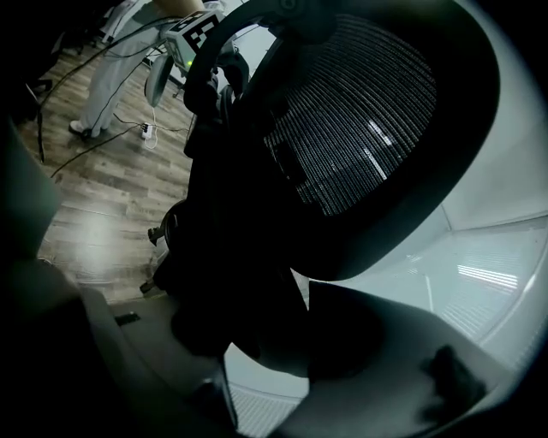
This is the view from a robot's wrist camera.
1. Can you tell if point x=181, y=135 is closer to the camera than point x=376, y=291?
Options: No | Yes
No
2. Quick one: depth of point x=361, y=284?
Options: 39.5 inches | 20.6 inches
39.5 inches
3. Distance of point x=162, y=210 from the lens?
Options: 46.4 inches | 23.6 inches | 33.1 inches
33.1 inches
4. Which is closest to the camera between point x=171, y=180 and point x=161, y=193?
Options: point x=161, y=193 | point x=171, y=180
point x=161, y=193
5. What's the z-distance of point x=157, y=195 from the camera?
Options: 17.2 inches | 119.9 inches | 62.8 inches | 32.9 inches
32.9 inches
